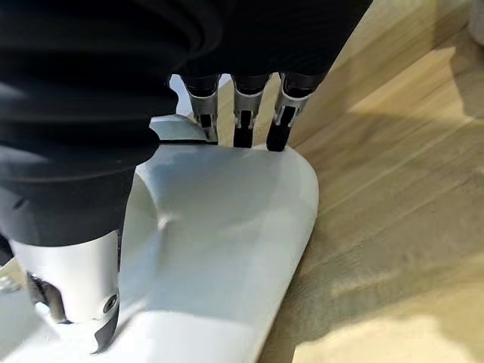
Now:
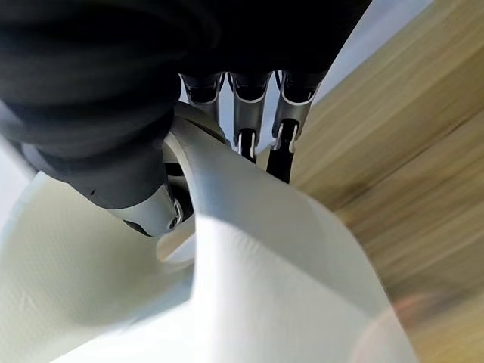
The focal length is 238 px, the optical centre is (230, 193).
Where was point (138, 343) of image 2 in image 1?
out of view
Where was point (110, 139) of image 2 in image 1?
on the gripper
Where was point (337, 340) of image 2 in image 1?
out of view
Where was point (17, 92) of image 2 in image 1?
on the gripper
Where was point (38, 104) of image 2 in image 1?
on the gripper
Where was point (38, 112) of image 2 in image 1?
on the gripper
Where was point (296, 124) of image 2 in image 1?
on the gripper
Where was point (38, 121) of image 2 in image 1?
on the gripper
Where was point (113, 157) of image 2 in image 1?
on the gripper
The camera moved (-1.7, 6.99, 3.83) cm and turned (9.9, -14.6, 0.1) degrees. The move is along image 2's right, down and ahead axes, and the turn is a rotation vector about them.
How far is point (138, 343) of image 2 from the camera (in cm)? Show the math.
Same point in image 1: out of view, so can't triangulate
Estimated depth ~ 7.3 cm
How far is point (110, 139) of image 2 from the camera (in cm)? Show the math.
Same point in image 1: it moves with the camera, so can't triangulate
Estimated depth ~ 5.8 cm
